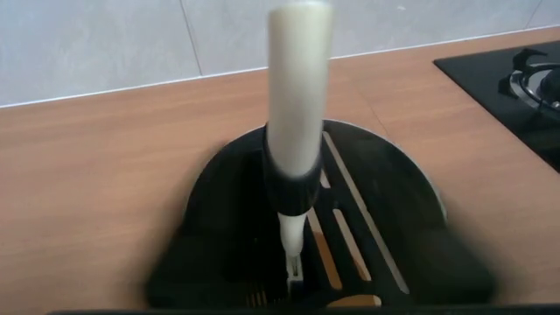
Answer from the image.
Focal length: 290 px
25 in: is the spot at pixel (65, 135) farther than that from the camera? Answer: No
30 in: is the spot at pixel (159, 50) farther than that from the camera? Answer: No
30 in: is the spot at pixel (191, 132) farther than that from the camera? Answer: No
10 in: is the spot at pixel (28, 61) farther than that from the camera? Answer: Yes
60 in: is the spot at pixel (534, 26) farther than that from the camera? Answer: No
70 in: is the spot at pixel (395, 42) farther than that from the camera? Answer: No
